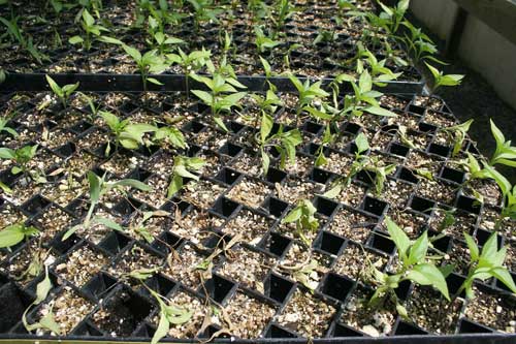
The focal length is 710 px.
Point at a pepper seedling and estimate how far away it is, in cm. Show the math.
Pixel: (408, 269)
Edge pixels: (378, 306), (426, 231)
Size in the image = √((426 − 378)² + (306 − 231)²) = 89 px
Actual size ≈ 6.5 cm
Distance from the camera = focal length × actual size ÷ size in the image = 710 × 6.5 ÷ 89 = 51.9 cm
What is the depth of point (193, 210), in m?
0.607
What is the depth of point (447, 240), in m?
0.584
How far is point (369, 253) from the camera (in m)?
0.571
